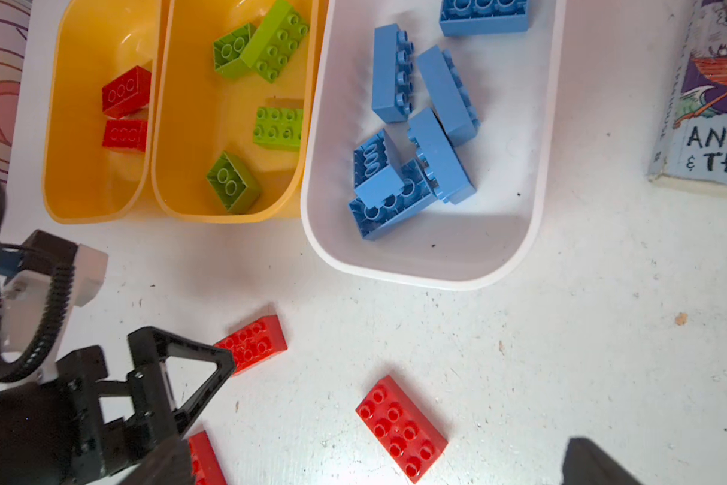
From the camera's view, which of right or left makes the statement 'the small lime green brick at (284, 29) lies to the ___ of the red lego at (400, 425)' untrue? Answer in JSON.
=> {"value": "right"}
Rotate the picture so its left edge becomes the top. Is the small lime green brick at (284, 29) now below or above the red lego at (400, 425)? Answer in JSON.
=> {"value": "above"}
